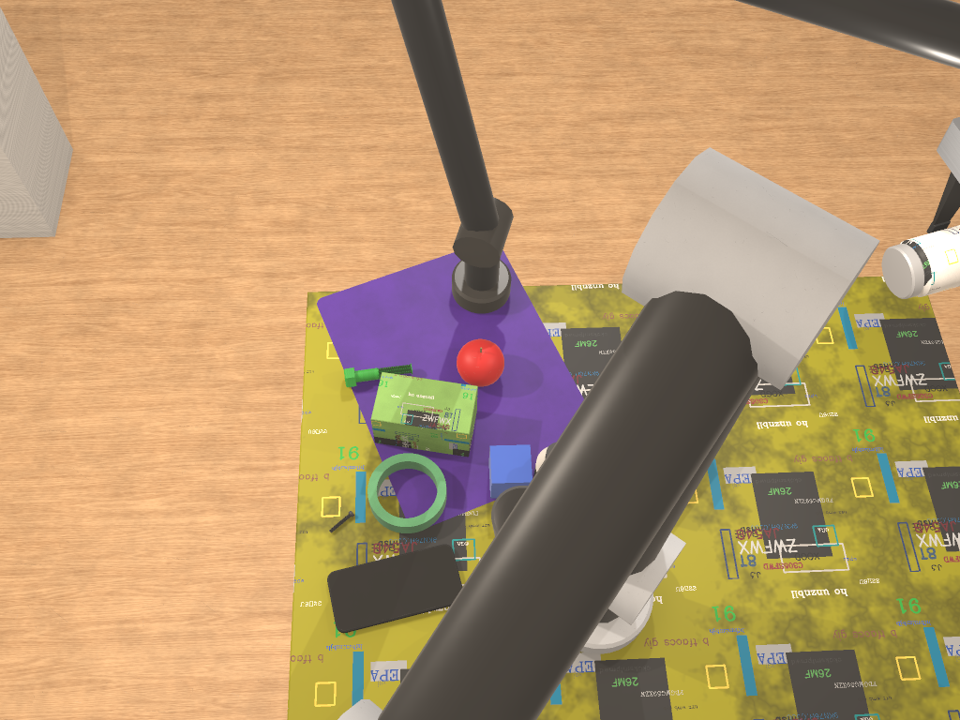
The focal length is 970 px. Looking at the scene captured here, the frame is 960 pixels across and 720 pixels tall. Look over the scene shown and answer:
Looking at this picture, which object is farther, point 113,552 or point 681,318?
point 113,552

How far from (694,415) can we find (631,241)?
2.028 meters

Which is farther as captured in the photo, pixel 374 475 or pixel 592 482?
pixel 374 475

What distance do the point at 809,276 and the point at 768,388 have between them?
0.828 m

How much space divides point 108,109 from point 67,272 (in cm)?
55.0

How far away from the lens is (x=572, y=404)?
130.0 cm

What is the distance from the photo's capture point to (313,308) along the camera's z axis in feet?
4.479

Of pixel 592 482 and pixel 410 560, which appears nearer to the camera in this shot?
pixel 592 482

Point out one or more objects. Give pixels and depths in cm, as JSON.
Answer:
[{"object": "bolt", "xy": [372, 374], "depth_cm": 129.4}]

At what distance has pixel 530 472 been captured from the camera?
1.196 m

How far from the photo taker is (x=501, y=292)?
4.406 feet

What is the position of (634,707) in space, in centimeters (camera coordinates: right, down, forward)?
(17.7, 39.9, 111.2)

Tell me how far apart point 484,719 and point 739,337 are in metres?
0.257

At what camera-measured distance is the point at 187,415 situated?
7.390ft

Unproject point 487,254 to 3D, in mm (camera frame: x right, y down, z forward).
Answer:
(9, -136, 1246)

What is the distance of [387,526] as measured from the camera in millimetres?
1201

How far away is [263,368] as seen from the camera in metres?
2.317

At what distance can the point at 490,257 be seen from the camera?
1.249 metres
